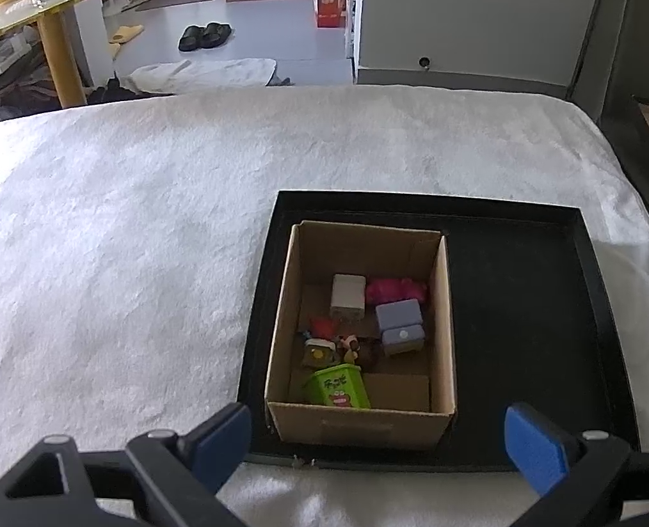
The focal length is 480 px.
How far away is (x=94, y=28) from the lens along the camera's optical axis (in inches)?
63.08

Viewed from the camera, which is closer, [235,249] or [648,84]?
[235,249]

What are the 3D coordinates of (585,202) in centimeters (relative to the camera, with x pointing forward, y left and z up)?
(62.9, -38.4, 9.7)

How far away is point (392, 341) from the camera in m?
0.43

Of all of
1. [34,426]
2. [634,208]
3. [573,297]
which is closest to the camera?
[34,426]

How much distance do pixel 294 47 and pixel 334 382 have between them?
1.96 metres

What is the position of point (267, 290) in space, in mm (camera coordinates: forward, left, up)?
(522, 63, -29)

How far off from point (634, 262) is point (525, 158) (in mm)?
248

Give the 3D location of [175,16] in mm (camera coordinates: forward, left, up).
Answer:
(2397, 887, 1421)

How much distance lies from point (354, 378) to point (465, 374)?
0.13m

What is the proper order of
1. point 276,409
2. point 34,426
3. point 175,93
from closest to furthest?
point 276,409 → point 34,426 → point 175,93

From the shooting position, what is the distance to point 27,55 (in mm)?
1263

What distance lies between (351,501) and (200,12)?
2.73 m

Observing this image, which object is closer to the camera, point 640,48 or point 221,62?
point 640,48

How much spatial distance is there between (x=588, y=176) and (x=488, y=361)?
0.40 metres

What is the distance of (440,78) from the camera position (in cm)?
169.4

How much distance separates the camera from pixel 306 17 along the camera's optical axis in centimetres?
224.5

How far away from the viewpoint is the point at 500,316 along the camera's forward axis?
0.50m

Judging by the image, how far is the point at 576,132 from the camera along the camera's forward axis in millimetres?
743

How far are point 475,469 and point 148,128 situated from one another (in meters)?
0.75

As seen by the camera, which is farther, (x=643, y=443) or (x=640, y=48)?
(x=640, y=48)

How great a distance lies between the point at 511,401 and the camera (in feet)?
1.41

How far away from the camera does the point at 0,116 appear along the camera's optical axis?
125.0 centimetres
